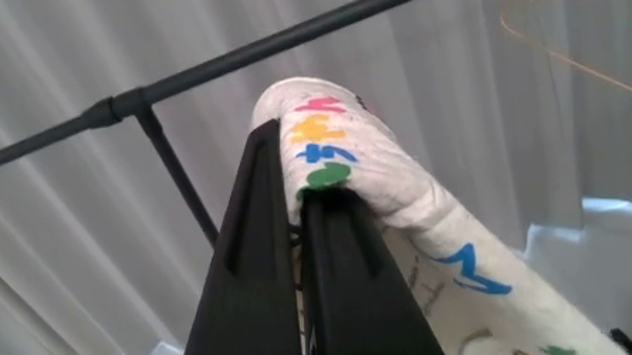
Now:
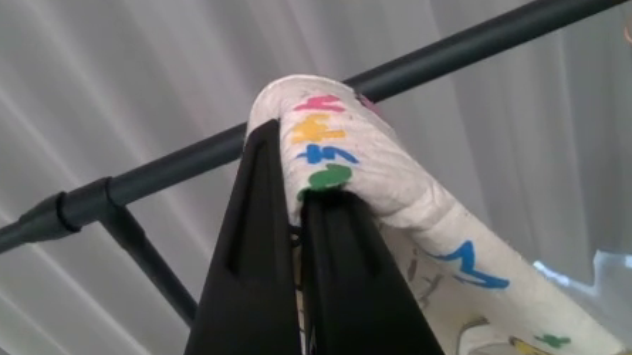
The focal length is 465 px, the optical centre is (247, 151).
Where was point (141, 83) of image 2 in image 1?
[149, 63]
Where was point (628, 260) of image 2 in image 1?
[557, 232]
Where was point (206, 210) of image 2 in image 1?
[198, 176]
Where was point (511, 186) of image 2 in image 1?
[454, 163]
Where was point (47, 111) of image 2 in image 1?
[71, 84]
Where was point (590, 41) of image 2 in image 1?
[510, 42]
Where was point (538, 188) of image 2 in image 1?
[477, 165]
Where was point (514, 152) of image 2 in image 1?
[455, 133]
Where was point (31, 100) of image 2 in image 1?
[59, 74]
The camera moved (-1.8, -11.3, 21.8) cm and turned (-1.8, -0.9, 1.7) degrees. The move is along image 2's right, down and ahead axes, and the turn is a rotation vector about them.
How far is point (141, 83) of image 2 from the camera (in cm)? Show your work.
Match in image 1: (149, 63)
Lens distortion: small
With the camera's turn undone = (149, 63) rotated by (1.8, 0.9, -1.7) degrees = (153, 51)
Shift in y = 51 - 83 = -32 px
Pixels from centre = 51 - 151 = -100 px
Depth = (focal length · move down - pixels from centre · move ahead) / shift = (465 · (-11.3) - (-100) · 21.8) / (-32) = (-5254.5 - (-2180)) / (-32) = -3074.5 / (-32) = 96.1 cm
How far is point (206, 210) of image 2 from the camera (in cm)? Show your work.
Match in image 1: (198, 176)
Lens distortion: small
With the camera's turn undone = (198, 176) rotated by (1.8, 0.9, -1.7) degrees = (206, 163)
Shift in y = 163 - 210 = -47 px
Pixels from centre = 163 - 151 = 12 px
Depth = (focal length · move down - pixels from centre · move ahead) / shift = (465 · (-11.3) - 12 · 21.8) / (-47) = (-5254.5 - 261.6) / (-47) = -5516.1 / (-47) = 117.4 cm
